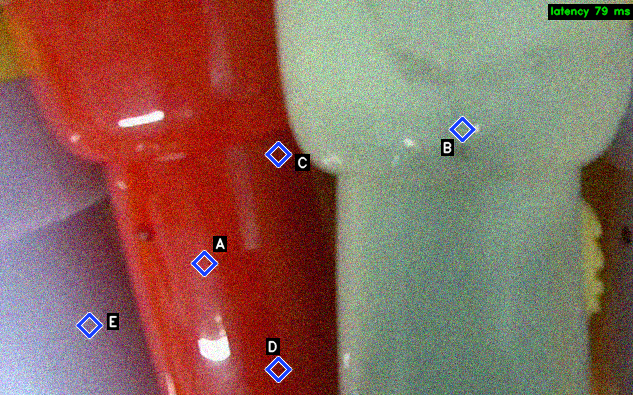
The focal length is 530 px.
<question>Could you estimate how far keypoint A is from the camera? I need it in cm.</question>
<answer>8.7 centimeters</answer>
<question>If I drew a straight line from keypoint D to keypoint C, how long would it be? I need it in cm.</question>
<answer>3.3 centimeters</answer>
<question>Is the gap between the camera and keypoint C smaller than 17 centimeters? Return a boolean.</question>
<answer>true</answer>
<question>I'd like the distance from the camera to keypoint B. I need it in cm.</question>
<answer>5.8 centimeters</answer>
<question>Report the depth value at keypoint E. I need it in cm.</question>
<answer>10.9 centimeters</answer>
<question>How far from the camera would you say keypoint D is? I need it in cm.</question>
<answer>9.2 centimeters</answer>
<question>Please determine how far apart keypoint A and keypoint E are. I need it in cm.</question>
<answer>3.3 centimeters</answer>
